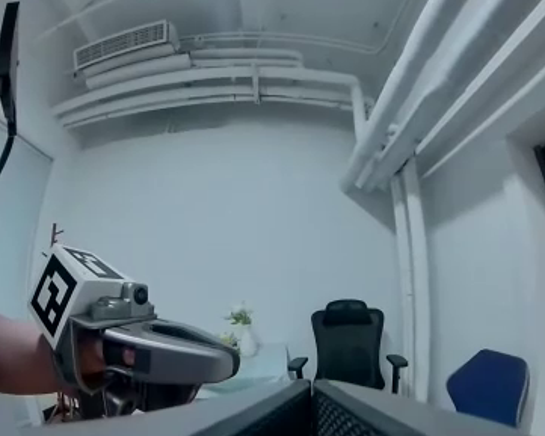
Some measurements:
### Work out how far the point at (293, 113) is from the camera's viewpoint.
The point at (293, 113) appears at a camera distance of 2.20 m.

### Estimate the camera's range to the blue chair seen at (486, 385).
Measured from the camera, the blue chair seen at (486, 385) is 0.49 m away.

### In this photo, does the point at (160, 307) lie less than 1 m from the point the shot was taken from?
no

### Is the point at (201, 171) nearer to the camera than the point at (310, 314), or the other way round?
Depth-wise, of the point at (310, 314) and the point at (201, 171), the nearer is the point at (310, 314).

